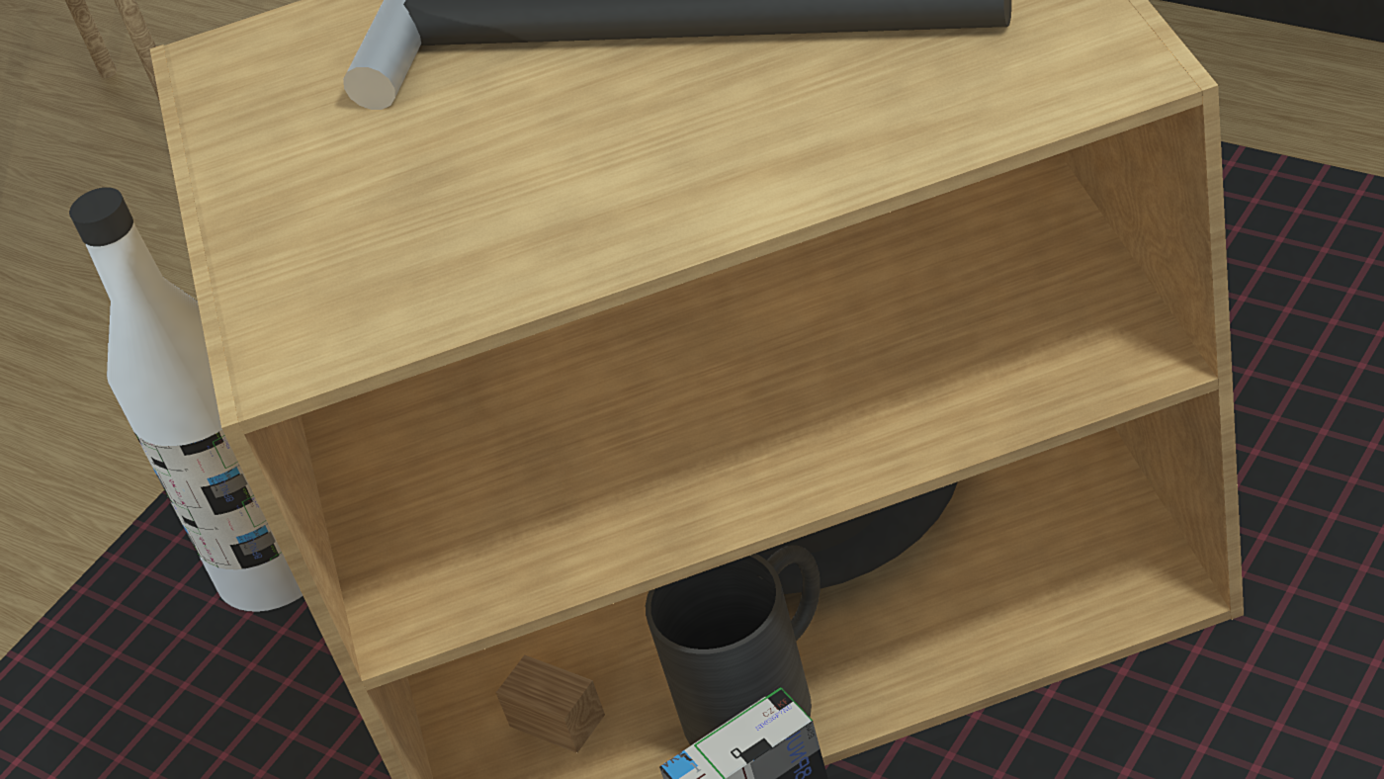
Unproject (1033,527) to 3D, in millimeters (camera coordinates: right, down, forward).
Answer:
(200, 81, 1337)

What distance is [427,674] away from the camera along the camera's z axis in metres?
1.349

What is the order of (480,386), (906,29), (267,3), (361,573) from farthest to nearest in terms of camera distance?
1. (267,3)
2. (480,386)
3. (361,573)
4. (906,29)

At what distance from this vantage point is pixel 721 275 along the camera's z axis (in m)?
1.273

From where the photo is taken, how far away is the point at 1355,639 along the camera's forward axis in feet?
4.084

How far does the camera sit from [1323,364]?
139.4 cm

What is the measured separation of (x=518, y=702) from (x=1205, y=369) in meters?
0.422

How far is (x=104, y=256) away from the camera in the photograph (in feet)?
4.107

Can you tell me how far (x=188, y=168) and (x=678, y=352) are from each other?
0.913 ft

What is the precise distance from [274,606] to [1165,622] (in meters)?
0.545

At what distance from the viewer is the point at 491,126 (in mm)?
1106

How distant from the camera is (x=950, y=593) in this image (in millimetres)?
1314

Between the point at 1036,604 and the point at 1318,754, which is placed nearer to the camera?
the point at 1318,754

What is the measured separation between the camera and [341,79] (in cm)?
116.0

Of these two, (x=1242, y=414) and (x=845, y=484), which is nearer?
(x=845, y=484)

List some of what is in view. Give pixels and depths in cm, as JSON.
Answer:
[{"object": "mug", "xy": [728, 620], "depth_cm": 127.9}]

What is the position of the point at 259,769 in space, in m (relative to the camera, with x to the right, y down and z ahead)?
(-0.252, 0.222, 1.332)

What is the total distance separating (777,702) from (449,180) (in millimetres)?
321
